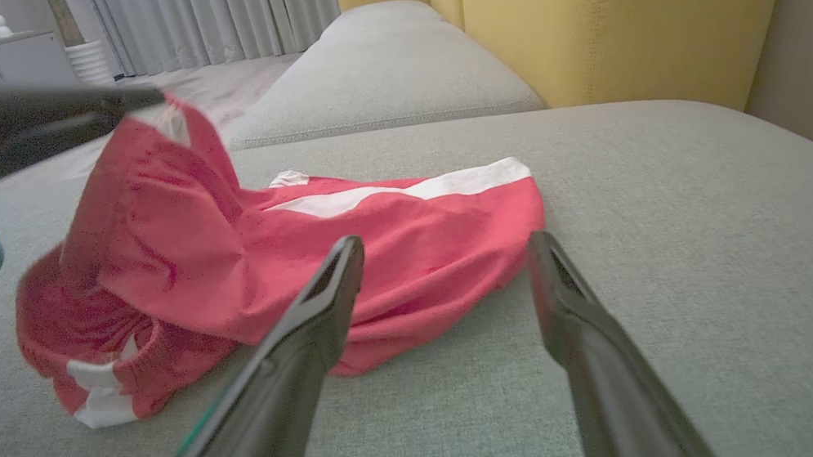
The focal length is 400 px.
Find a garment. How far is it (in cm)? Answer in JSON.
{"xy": [186, 258], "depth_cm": 19.2}
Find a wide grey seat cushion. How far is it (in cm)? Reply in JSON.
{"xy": [393, 70], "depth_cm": 78.2}
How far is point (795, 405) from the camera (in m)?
0.17
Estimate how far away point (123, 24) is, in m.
3.24
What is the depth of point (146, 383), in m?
0.18
